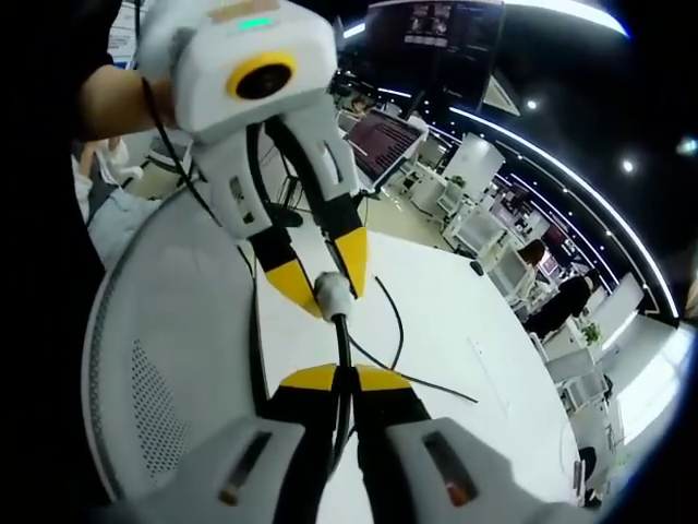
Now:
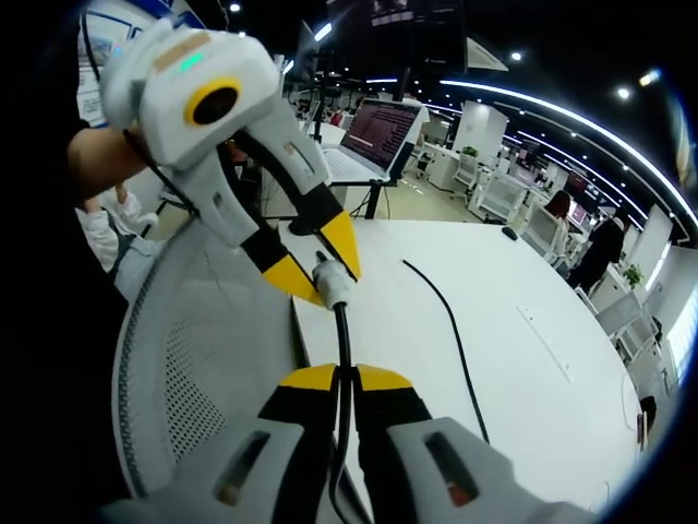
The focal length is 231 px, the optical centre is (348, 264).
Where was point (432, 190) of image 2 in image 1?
[411, 209]
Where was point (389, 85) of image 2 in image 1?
[400, 98]
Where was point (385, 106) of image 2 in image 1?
[390, 121]
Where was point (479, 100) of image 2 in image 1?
[482, 136]
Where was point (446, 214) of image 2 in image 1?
[419, 235]
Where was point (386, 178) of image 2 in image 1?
[371, 190]
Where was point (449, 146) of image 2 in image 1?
[440, 171]
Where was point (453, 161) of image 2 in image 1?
[439, 186]
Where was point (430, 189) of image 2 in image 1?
[409, 207]
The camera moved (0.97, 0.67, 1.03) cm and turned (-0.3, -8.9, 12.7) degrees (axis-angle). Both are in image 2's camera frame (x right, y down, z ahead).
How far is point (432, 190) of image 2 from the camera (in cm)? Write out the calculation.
Match in image 1: (411, 209)
Lens distortion: small
Without the rotation = (411, 209) rotated by (0.3, 8.9, -12.7) degrees = (436, 188)
Parallax in x = 436 - 432 = 4 px, too small to triangulate
Depth ≈ 411.8 cm
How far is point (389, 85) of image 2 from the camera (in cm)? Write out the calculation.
Match in image 1: (400, 98)
Lens distortion: too large to triangulate
Depth ≈ 452.2 cm
